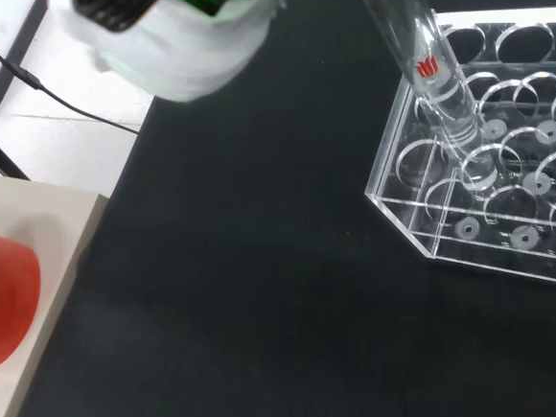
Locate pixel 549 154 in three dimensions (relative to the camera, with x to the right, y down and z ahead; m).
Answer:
(0.120, -0.024, 0.259)

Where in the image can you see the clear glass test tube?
(430, 71)

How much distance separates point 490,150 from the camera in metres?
0.27

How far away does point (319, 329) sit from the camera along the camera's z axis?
0.29 metres

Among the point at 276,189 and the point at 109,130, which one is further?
the point at 109,130

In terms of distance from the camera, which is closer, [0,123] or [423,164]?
[423,164]

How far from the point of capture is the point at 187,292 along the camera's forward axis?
0.34 meters

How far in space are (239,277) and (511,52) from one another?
18.1 cm

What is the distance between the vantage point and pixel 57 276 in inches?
16.00

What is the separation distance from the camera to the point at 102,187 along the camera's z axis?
5.377 feet

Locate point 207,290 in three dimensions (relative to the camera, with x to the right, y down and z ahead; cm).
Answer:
(-4.0, 4.7, 33.1)

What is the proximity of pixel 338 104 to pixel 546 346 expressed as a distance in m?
0.17

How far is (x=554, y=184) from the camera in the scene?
0.25 metres

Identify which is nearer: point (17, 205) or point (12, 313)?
point (12, 313)

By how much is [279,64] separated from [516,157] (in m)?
0.16

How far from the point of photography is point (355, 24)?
350 millimetres

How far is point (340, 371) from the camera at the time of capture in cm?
27.4

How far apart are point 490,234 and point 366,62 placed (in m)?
0.13
